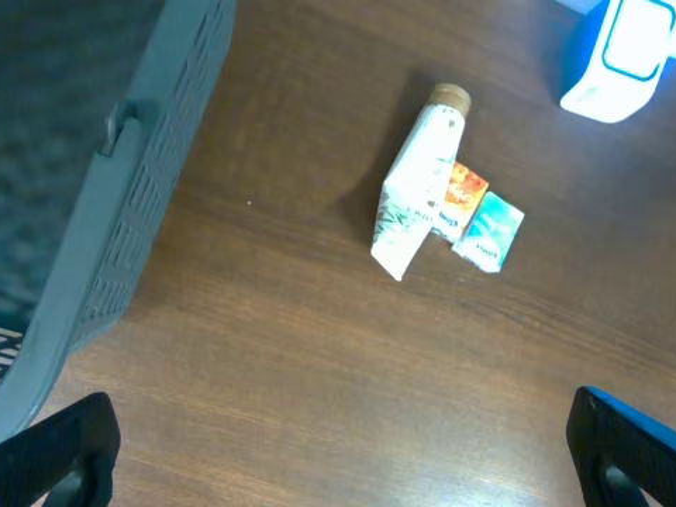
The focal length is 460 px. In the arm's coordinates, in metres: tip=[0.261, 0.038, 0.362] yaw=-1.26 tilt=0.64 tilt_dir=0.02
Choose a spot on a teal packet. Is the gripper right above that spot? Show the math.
Teal packet: at (483, 244)
Going straight down, the gripper lands at: (267, 343)
Gap right in the image ≈ 0.222 m
Gap up in the image ≈ 0.104 m
Image right, in the arm's axes = (cos(yaw), sin(yaw)) = (cos(-1.26), sin(-1.26)) = (0.306, -0.952)
Image up, in the arm's axes = (-sin(yaw), cos(yaw)) = (0.952, 0.306)
Move = gap right × image right + gap up × image up = 0.222 × (0.306, -0.952) + 0.104 × (0.952, 0.306) = (0.167, -0.180) m
Goal = tip + move = (0.261, 0.038) + (0.167, -0.180) = (0.428, -0.142) m
Length of the move = √(0.167² + (-0.180)²) = 0.246 m
Lined up (within 0.02 m)? 0.246 ≥ 0.02, so no
